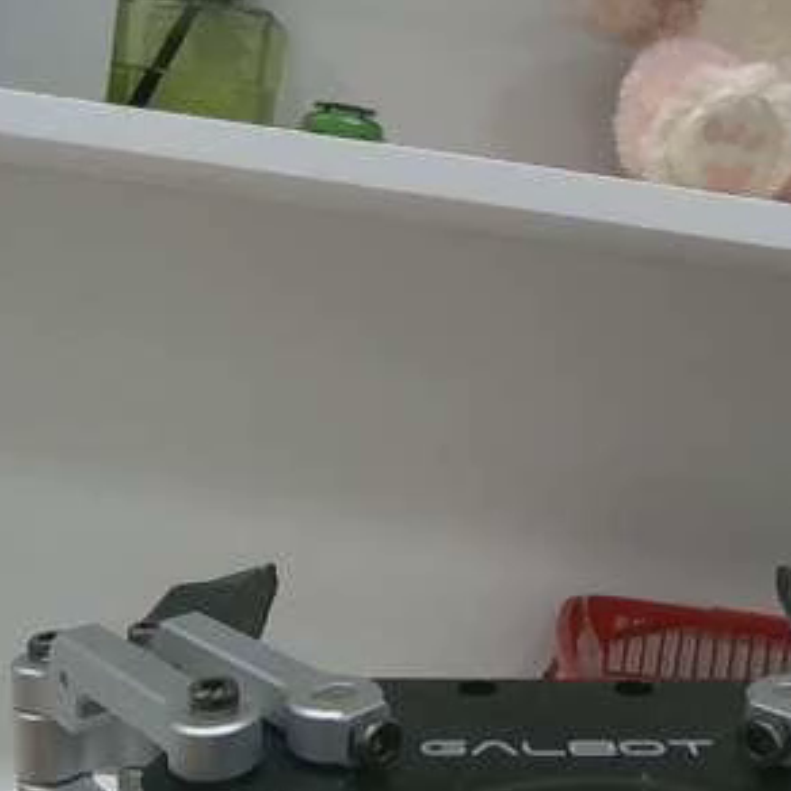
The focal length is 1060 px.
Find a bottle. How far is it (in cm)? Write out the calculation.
Location: (223, 71)
Opposite edges: (118, 22), (282, 44)
Size in pixels = sqrt((282 - 118)**2 + (44 - 22)**2) = 165 px
Actual size ~ 9.1 cm
Depth = focal length * actual size / size in pixels = 1060 * 9.1 / 165 = 58.5 cm
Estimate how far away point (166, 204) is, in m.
0.633
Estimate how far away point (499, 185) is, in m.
0.400
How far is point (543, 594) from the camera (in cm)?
63.9
